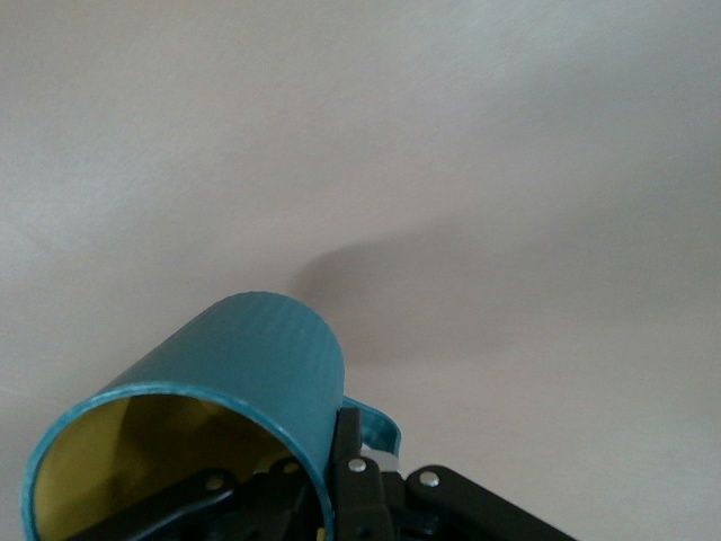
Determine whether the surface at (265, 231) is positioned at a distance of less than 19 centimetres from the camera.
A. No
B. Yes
A.
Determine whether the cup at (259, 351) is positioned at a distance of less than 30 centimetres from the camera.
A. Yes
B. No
A.
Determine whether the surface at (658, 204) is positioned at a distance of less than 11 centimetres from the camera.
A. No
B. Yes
A.
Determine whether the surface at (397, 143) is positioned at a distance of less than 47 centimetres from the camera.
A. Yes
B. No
A.
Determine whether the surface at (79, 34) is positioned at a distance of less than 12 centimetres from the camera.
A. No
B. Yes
A.
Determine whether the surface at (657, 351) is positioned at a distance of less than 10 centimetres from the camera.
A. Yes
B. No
B.
